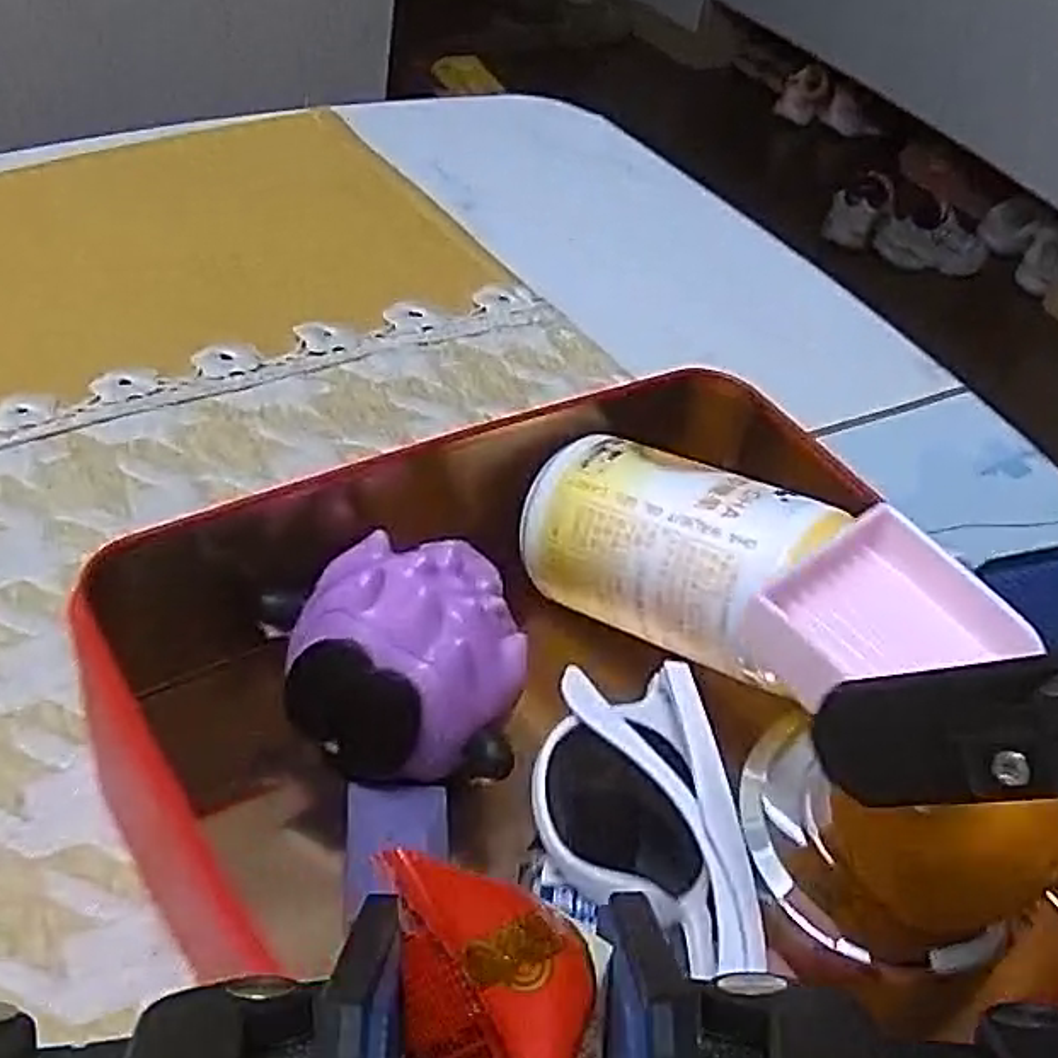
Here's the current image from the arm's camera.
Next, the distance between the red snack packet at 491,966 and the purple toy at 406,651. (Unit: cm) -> 15.0 cm
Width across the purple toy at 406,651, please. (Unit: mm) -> 51 mm
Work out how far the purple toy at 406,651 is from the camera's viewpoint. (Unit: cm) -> 26.5 cm
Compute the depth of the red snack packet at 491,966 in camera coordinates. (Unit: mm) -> 119 mm
